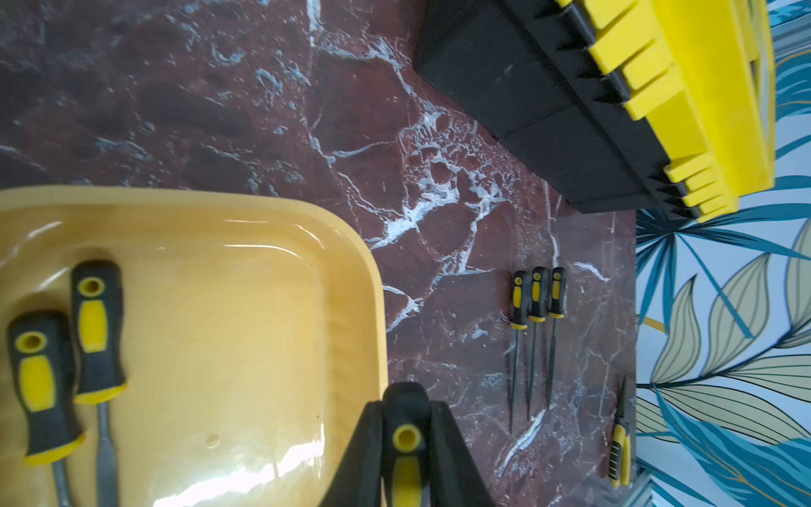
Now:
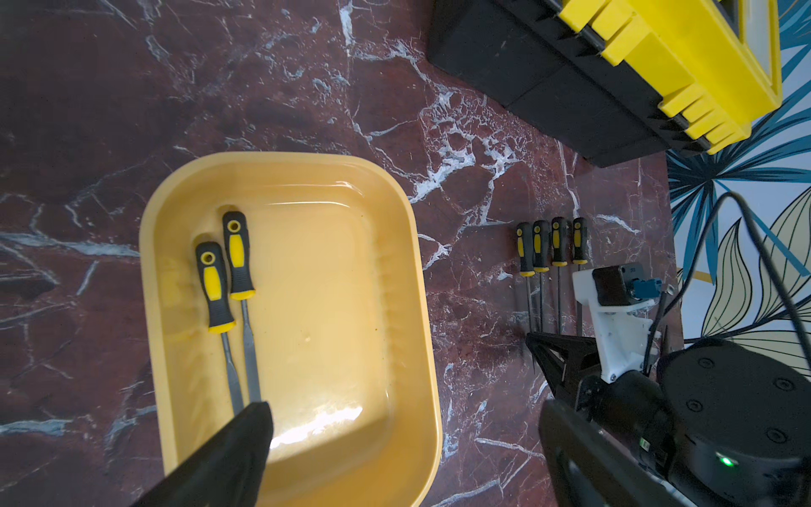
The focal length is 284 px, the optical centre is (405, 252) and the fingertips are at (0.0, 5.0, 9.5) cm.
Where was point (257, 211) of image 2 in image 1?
[144, 257]
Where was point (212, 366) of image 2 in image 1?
out of view
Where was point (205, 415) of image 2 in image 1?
out of view
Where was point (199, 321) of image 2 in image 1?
[10, 443]
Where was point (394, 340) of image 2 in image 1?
[339, 433]
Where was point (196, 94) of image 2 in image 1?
[45, 62]
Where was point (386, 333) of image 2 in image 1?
[330, 421]
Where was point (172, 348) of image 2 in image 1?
out of view
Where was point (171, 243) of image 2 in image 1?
out of view
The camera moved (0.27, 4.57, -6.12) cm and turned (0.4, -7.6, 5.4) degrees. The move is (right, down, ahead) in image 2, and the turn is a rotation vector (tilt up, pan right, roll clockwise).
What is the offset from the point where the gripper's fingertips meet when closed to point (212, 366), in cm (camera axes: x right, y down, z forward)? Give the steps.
In image 1: out of view, so can't triangulate
Depth by eye ~ 20.4 cm
Right of the camera ~ -13.8 cm
Down from the camera ~ 7.7 cm
Offset = (right, down, depth) - fingertips = (-13.8, 7.7, 20.4) - (0.0, 5.0, 9.5) = (-13.8, 2.7, 10.9) cm
If I closed now, would that point be between the fingertips? no
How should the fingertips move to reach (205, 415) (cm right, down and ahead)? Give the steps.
In image 1: out of view, so can't triangulate
Depth by eye ~ 19.4 cm
Right of the camera ~ -13.6 cm
Down from the camera ~ 10.5 cm
Offset = (right, down, depth) - fingertips = (-13.6, 10.5, 19.4) - (0.0, 5.0, 9.5) = (-13.6, 5.5, 9.9) cm
If I closed now, would that point be between the fingertips? no
